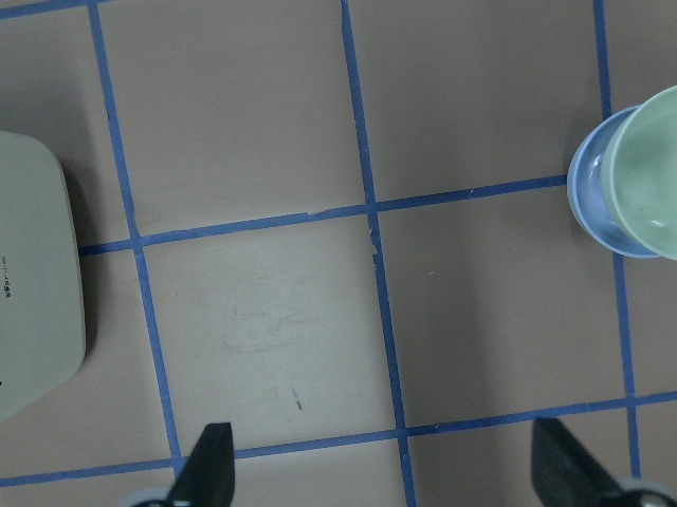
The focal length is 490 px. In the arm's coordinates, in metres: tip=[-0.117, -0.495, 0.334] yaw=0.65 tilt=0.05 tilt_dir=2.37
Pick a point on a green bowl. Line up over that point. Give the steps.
Green bowl: pixel (638, 174)
Where the gripper would land: (359, 291)
Offset right in the image: about 0.238 m
Offset up in the image: about 0.107 m
Image right, in the arm's axes = (cos(yaw), sin(yaw)) = (cos(0.65), sin(0.65)) = (0.796, 0.605)
Image up, in the arm's axes = (-sin(yaw), cos(yaw)) = (-0.605, 0.796)
Move = offset right * image right + offset up * image up = 0.238 * (0.796, 0.605) + 0.107 * (-0.605, 0.796) = (0.125, 0.229) m
Goal = tip + move = (-0.117, -0.495) + (0.125, 0.229) = (0.008, -0.266) m
Distance to move = sqrt(0.125^2 + 0.229^2) = 0.261 m
Lined up already (within 0.02 m)? 0.261 >= 0.02, so no
